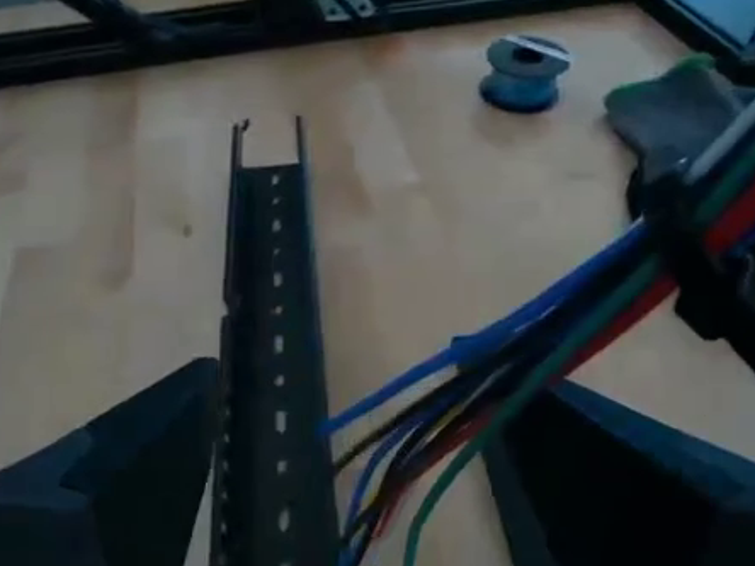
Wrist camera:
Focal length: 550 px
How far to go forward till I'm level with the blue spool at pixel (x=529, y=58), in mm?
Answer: 404 mm
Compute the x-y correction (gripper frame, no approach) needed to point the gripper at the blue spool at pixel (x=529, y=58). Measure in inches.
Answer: 6.9 in right, 3.0 in up
